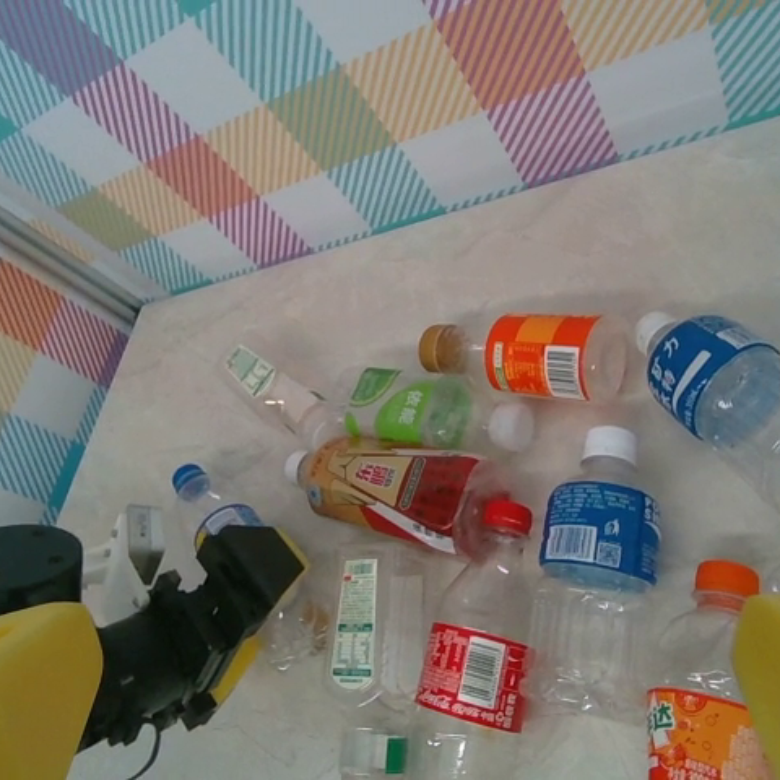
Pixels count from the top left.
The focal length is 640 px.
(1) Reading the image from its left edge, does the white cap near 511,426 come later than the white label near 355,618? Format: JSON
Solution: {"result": "yes"}
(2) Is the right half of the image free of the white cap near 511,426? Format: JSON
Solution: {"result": "no"}
